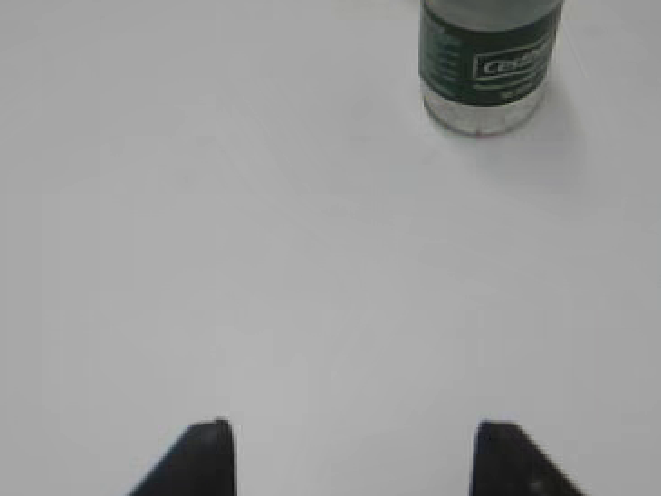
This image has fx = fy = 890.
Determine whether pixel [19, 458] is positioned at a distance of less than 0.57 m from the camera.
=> yes
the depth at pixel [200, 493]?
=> Its depth is about 0.10 m.
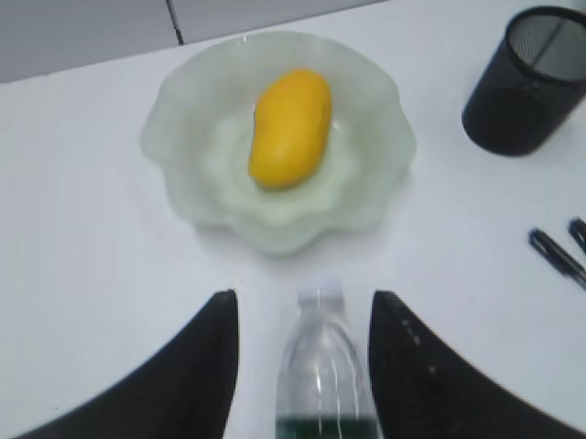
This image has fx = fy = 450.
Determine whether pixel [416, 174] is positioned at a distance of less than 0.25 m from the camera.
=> no
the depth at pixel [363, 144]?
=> Its depth is about 0.39 m.
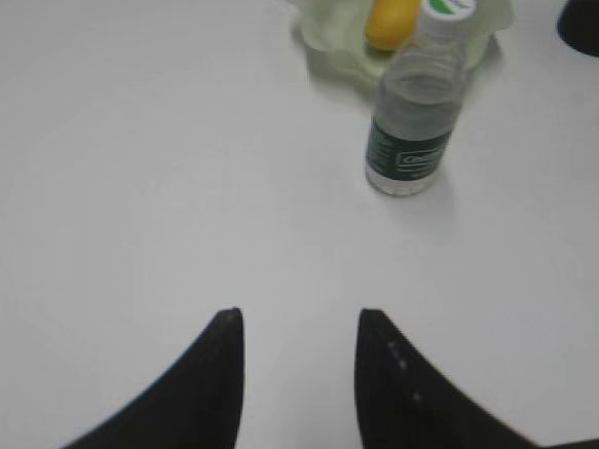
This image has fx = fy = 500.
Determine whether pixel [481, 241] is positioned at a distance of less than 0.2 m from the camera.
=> no
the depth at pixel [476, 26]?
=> Its depth is about 0.48 m.
